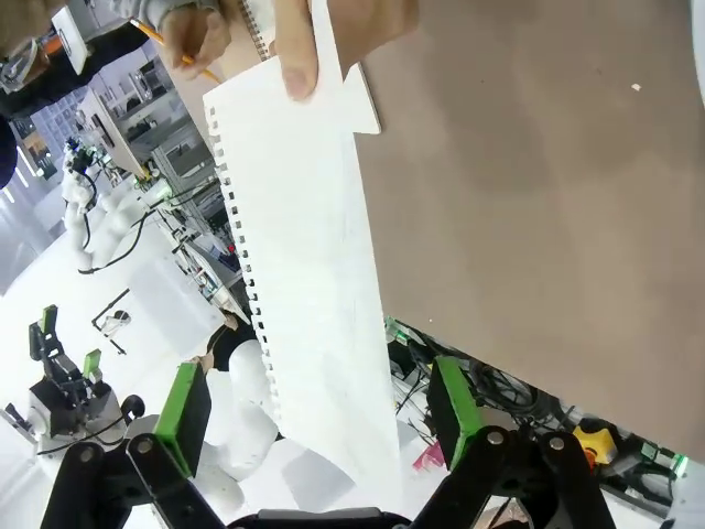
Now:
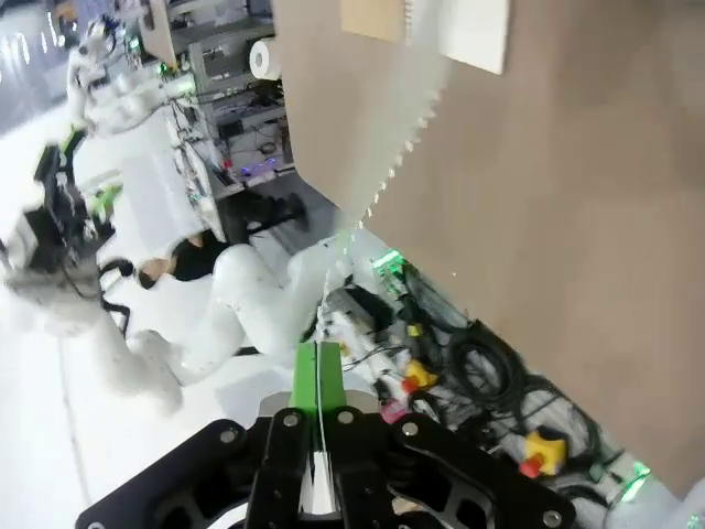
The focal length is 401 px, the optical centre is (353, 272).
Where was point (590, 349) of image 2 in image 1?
[579, 361]
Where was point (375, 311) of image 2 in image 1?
[399, 357]
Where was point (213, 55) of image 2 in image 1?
[180, 151]
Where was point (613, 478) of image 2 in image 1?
[664, 454]
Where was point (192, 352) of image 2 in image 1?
[235, 450]
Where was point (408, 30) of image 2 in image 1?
hidden
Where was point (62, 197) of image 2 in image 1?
[57, 369]
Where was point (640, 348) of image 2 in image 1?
[624, 351]
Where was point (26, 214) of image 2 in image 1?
[34, 390]
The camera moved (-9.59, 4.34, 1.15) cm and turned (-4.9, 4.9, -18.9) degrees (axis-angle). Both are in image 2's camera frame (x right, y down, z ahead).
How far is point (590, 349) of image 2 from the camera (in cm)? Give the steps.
Match in image 1: (579, 361)
Lens distortion: too large to triangulate
Depth by eye ≈ 38.8 cm
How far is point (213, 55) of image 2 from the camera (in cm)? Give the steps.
Match in image 1: (180, 151)
Lens distortion: too large to triangulate
Depth by eye ≈ 204.6 cm
